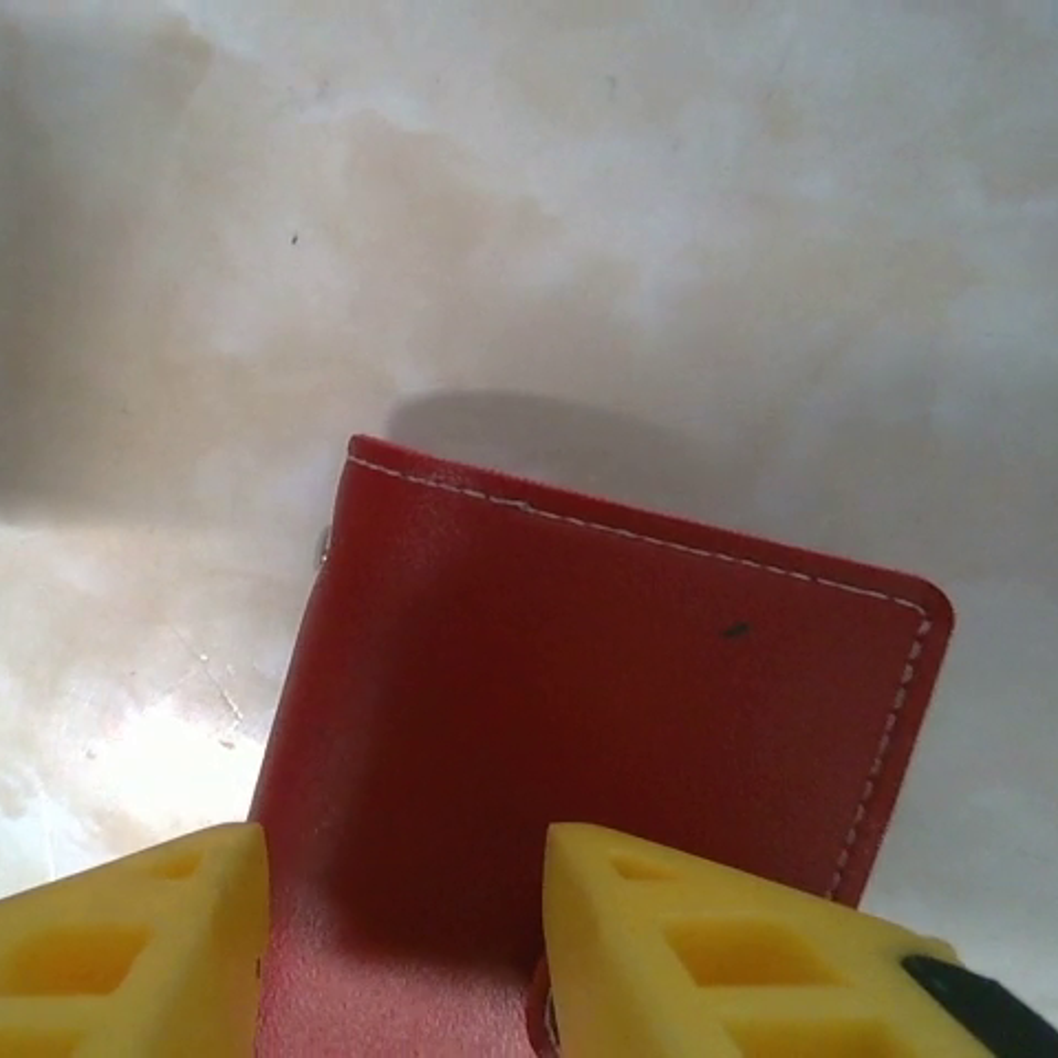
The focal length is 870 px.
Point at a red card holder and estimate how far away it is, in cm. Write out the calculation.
Location: (525, 655)
Opposite edges: (272, 735), (862, 886)
Size in the image = √((862 − 272)² + (886 − 735)²) = 609 px
Actual size ≈ 7.0 cm
Depth = focal length × actual size ÷ size in the image = 870 × 7.0 ÷ 609 = 10.0 cm
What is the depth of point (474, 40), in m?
0.118
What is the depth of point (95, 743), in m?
0.139
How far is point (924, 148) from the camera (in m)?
0.108
